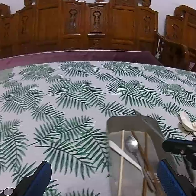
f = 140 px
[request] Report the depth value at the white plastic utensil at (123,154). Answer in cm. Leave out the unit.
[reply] 28.5
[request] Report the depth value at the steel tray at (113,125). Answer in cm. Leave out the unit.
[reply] 33.3
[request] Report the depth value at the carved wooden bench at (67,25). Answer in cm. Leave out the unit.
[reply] 121.8
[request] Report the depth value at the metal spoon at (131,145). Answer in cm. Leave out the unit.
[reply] 30.9
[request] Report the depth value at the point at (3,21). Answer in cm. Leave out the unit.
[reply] 111.6
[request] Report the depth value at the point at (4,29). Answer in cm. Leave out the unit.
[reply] 115.3
